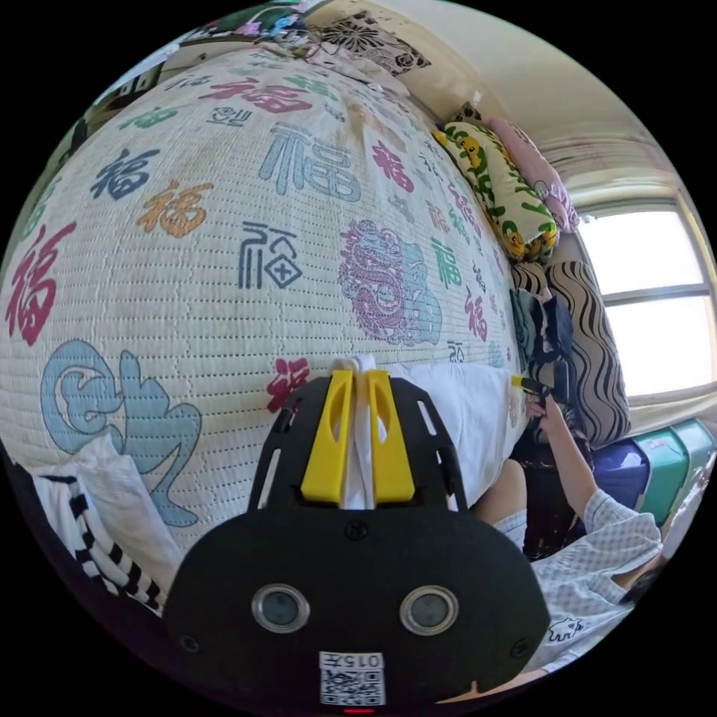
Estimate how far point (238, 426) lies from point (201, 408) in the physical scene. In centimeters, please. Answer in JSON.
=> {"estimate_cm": 4.0}
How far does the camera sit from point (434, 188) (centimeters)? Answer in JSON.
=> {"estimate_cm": 51.9}
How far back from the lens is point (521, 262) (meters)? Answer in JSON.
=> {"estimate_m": 1.243}
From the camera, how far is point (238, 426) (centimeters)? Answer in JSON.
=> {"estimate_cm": 17.7}
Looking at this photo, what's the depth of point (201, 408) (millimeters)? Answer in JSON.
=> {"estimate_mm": 156}
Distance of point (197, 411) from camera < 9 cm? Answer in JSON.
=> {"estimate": false}
